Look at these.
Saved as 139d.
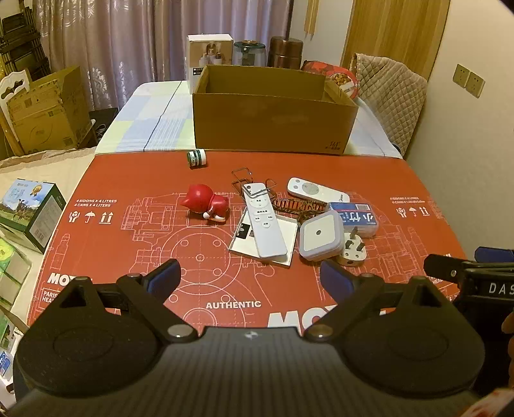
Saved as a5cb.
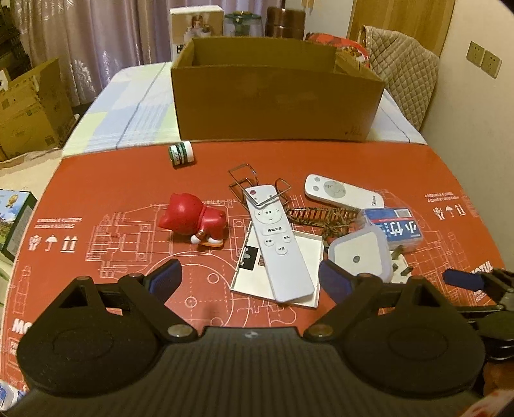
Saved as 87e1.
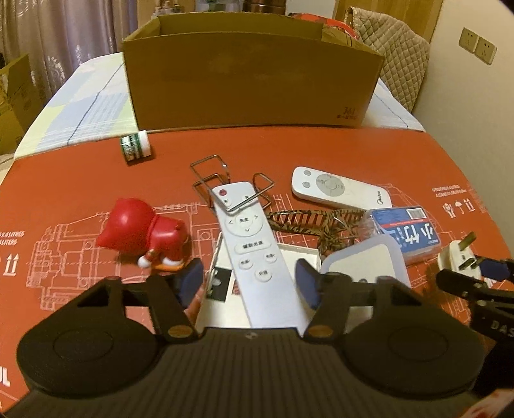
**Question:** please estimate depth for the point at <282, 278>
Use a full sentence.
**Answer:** From the viewpoint of this photo, the point at <282, 278> is 6.5 in away.

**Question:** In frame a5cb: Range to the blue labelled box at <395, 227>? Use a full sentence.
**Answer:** The photo places the blue labelled box at <395, 227> at a depth of 9.7 in.

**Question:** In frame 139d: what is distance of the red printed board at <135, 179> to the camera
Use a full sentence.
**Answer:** The photo places the red printed board at <135, 179> at a depth of 16.4 in.

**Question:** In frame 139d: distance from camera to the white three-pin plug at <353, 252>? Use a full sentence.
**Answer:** The white three-pin plug at <353, 252> is at a depth of 12.7 in.

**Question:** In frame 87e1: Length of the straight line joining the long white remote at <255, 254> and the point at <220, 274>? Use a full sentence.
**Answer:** The 3D distance between the long white remote at <255, 254> and the point at <220, 274> comes to 1.3 in.

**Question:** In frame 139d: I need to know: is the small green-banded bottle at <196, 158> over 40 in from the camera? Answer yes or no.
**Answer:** No.

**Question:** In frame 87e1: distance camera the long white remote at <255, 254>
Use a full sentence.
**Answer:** The camera's distance to the long white remote at <255, 254> comes out to 6.9 in.

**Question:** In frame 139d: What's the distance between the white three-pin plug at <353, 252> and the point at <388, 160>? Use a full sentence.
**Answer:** The Euclidean distance from the white three-pin plug at <353, 252> to the point at <388, 160> measures 13.8 in.

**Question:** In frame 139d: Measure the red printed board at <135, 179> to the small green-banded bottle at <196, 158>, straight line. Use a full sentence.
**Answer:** distance from the red printed board at <135, 179> to the small green-banded bottle at <196, 158> is roughly 5.0 in

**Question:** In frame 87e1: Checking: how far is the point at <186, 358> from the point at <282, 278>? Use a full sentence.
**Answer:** The distance from the point at <186, 358> to the point at <282, 278> is 4.8 in.

